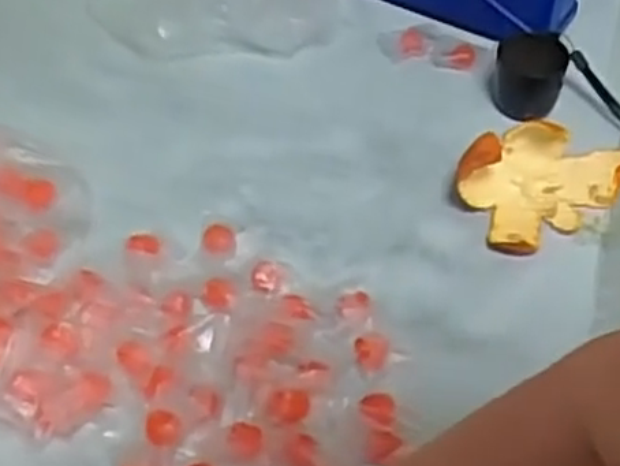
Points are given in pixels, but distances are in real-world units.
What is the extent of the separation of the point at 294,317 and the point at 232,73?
256mm

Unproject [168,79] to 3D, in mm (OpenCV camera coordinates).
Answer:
(-113, -123, 735)

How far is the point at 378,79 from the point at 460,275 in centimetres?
20.2

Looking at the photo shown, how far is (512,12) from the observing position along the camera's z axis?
0.713 metres

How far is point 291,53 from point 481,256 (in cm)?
24.8

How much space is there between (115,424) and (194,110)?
280mm

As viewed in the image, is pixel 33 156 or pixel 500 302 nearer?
pixel 500 302

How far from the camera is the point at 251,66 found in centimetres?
72.9

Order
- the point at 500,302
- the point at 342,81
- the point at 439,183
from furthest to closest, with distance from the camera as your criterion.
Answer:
the point at 342,81 > the point at 439,183 > the point at 500,302

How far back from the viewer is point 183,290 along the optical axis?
0.582 metres

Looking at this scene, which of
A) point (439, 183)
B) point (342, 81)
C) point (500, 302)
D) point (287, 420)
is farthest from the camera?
point (342, 81)

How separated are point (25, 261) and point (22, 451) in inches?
5.40

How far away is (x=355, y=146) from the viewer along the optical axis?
675 mm

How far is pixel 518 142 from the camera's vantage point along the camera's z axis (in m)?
0.618

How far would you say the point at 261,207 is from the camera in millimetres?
640

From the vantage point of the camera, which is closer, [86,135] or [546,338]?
[546,338]

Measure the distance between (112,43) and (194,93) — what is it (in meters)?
0.096

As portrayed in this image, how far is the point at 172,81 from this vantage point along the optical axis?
0.733 meters

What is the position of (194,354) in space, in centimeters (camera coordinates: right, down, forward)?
(-6.8, 7.3, 54.2)

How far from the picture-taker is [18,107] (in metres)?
0.726

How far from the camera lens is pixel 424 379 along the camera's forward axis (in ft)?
1.758

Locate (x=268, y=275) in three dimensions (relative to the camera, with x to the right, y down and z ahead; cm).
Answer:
(-2.6, 2.7, 57.9)
